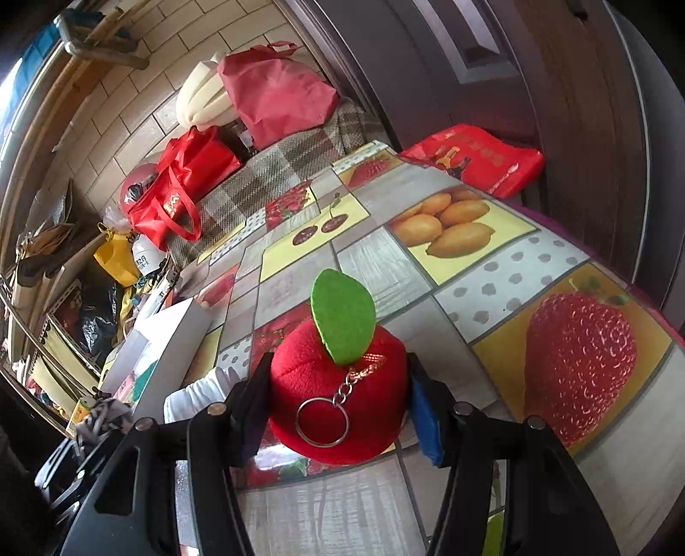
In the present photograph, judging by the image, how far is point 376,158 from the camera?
1.394ft

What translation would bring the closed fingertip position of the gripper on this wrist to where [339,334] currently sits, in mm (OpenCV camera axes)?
(-1, -20, -30)

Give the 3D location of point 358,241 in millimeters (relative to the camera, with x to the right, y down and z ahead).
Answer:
(19, -48, 263)

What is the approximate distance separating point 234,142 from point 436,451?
0.908 metres

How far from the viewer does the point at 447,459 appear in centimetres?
6.0

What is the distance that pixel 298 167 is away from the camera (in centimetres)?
61.7

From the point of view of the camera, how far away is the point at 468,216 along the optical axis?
19.7 centimetres

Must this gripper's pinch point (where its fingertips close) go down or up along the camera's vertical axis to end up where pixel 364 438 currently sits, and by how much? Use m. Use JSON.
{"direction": "down", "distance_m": 0.020}

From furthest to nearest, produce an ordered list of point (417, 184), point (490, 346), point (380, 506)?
point (417, 184)
point (490, 346)
point (380, 506)

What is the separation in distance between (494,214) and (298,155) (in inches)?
21.62

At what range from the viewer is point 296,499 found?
110 millimetres

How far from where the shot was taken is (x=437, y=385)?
9.0 cm

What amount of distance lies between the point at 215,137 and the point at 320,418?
81.4 cm

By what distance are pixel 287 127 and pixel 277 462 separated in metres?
0.666

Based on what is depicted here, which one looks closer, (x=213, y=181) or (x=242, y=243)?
(x=242, y=243)

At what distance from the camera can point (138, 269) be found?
831 mm

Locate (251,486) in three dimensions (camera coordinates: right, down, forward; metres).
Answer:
(-0.056, 0.125, 0.125)

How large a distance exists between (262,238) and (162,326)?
0.231 meters

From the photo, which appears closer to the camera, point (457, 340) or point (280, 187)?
point (457, 340)

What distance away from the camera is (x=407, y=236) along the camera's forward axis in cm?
22.3

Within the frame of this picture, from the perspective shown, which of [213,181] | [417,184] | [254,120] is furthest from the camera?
[213,181]

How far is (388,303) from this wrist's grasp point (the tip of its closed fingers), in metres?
0.068

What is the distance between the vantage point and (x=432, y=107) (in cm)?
54.8

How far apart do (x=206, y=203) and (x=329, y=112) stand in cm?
41.2

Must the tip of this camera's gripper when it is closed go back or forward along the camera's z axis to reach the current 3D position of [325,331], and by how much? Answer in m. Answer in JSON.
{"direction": "back", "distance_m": 0.031}

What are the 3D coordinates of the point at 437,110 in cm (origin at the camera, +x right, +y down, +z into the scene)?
(26.3, -47.8, 55.3)
